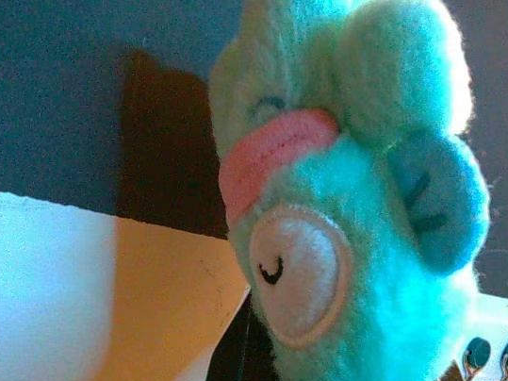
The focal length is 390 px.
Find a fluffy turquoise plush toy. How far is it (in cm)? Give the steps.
Position in the image: (351, 236)
Edges: (229, 236), (488, 194)
Size in the image = √((488 − 229)² + (236 − 194)²) = 262 px
Physical size ≈ 4.1 cm
Distance from the camera = focal length × physical size / size in the image = 390 × 4.1 / 262 = 6.1 cm
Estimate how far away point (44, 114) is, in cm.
9.5
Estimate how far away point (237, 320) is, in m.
0.076
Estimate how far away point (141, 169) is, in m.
0.106
